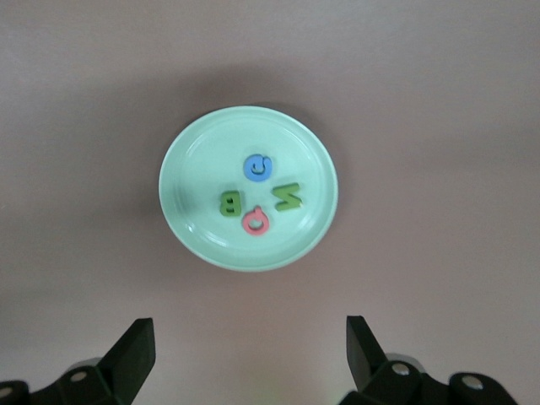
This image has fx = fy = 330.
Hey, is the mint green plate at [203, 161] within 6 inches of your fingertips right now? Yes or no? No
